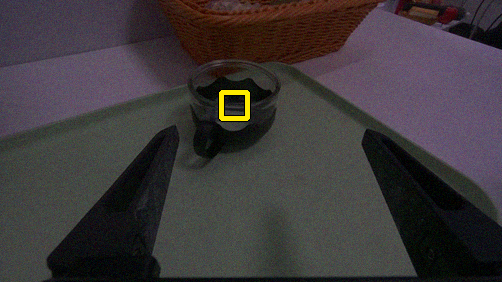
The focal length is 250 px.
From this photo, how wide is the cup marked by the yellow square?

7.1 centimeters.

